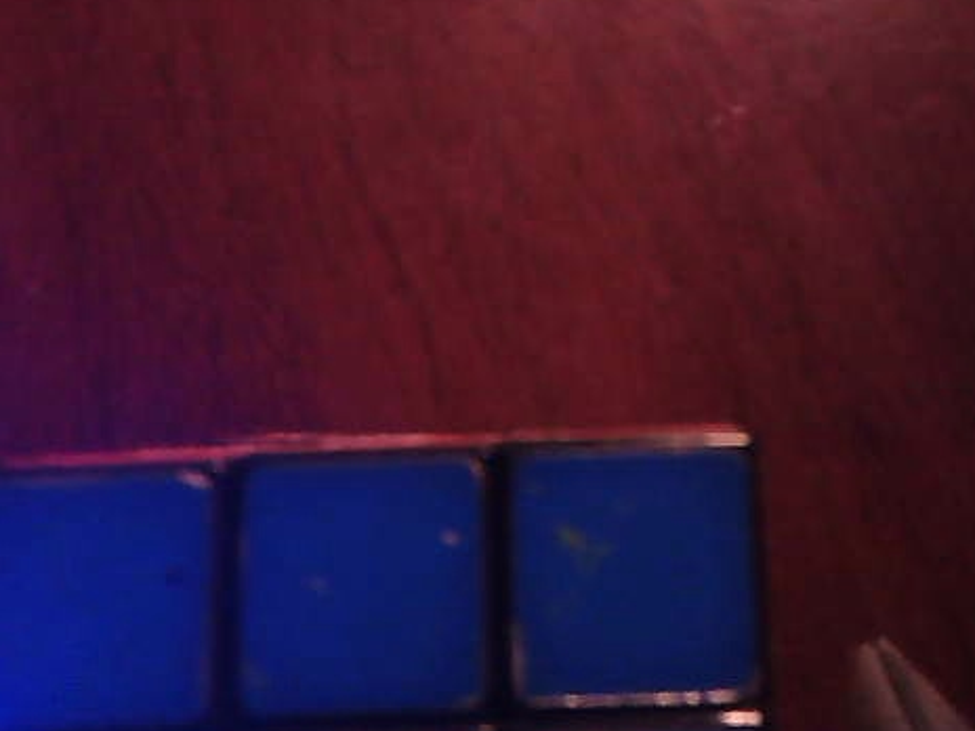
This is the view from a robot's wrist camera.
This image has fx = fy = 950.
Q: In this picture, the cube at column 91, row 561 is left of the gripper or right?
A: The cube at column 91, row 561? left.
